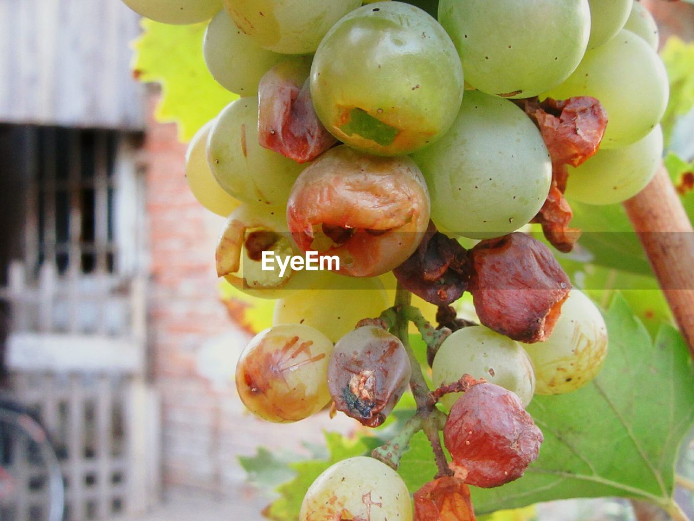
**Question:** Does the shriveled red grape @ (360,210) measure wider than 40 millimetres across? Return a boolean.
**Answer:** false

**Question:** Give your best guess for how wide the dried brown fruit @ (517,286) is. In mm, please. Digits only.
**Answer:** 12

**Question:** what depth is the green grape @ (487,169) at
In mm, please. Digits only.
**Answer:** 126

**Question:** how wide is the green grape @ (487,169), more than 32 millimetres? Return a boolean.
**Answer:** false

